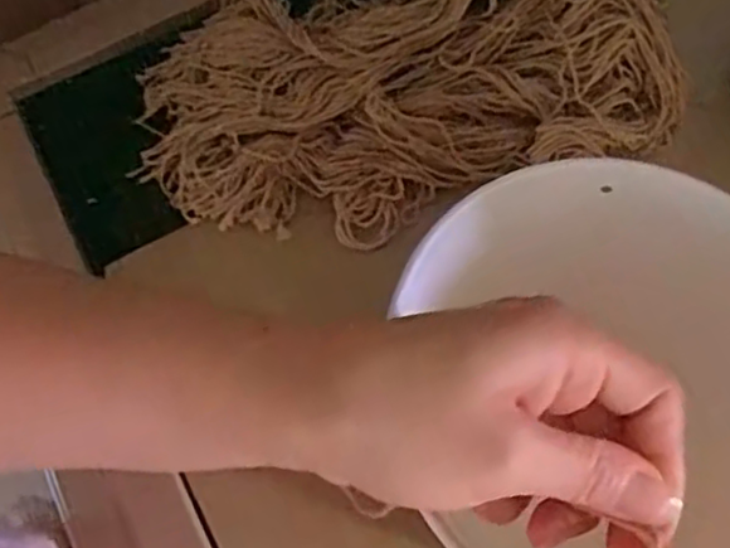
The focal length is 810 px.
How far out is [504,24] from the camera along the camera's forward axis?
0.440 m

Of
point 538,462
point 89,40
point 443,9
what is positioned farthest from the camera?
point 89,40

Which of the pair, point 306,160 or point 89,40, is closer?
point 306,160

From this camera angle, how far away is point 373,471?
0.211 meters

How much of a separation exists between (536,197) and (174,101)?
0.260m

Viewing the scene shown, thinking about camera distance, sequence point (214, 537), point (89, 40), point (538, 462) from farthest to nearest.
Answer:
point (89, 40) > point (214, 537) > point (538, 462)

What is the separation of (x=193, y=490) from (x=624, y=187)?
0.245m

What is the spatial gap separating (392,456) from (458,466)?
1.7 centimetres

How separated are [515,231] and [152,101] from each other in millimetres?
273

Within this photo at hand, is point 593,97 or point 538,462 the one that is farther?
point 593,97

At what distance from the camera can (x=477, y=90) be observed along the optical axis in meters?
0.431

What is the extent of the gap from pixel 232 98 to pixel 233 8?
59mm

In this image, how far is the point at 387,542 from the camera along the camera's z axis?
384 millimetres

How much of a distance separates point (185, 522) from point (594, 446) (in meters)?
0.245

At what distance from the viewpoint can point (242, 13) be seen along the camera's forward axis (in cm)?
46.9

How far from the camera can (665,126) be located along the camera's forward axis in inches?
17.51

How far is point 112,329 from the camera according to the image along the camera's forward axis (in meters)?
0.264

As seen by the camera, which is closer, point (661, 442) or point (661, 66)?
point (661, 442)

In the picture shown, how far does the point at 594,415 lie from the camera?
23.5cm

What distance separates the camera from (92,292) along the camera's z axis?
0.899 ft

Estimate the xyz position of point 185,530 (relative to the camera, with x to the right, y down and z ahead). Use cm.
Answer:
(-8.4, 12.1, 40.1)

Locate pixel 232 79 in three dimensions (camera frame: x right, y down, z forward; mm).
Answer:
(-73, -109, 459)

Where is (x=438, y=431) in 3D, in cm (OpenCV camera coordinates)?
(1.9, 3.9, 20.2)
